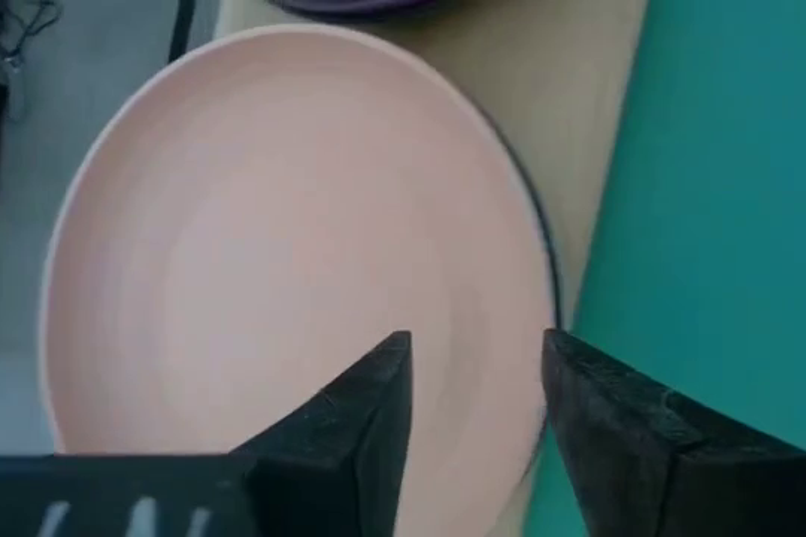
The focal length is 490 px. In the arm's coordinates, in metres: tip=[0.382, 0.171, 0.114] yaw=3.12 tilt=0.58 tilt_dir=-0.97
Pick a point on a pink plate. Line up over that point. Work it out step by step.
Pink plate: at (297, 217)
Going straight down, the gripper lands at: (550, 342)
Gap right in the image: about -0.090 m
Gap up in the image: about 0.050 m
Image right, in the arm's axes = (cos(yaw), sin(yaw)) = (cos(3.12), sin(3.12)) = (-1.000, 0.022)
Image up, in the arm's axes = (-sin(yaw), cos(yaw)) = (-0.022, -1.000)
Move = gap right * image right + gap up * image up = -0.090 * (-1.000, 0.022) + 0.050 * (-0.022, -1.000) = (0.089, -0.052) m
Goal = tip + move = (0.382, 0.171) + (0.089, -0.052) = (0.471, 0.119) m
Distance to move = sqrt(0.089^2 + (-0.052)^2) = 0.103 m
Lined up before the move (within 0.02 m)? 0.103 >= 0.02, so no
